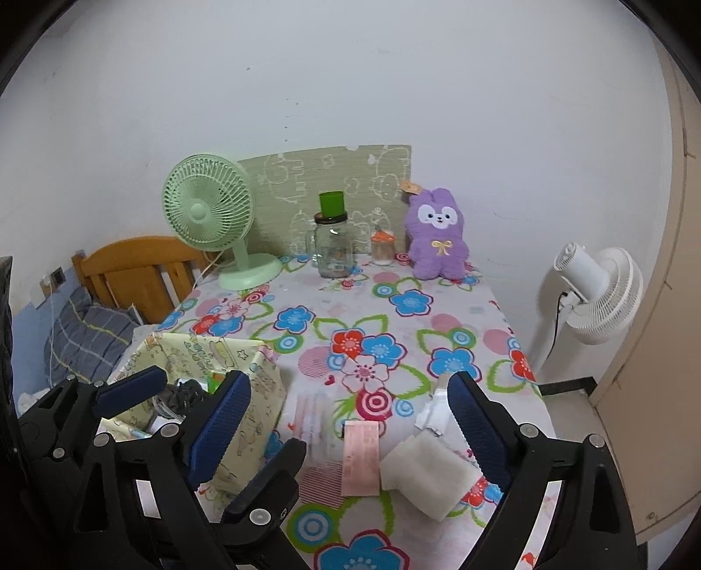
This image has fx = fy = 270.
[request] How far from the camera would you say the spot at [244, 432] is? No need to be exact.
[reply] About 22 cm.
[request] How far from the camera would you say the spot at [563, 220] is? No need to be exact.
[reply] About 57 cm.
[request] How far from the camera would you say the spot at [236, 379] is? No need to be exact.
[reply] About 10 cm.
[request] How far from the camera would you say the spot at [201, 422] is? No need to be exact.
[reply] About 7 cm.
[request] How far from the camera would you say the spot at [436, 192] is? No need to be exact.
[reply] About 58 cm.
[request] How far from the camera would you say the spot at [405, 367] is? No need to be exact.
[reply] About 37 cm.
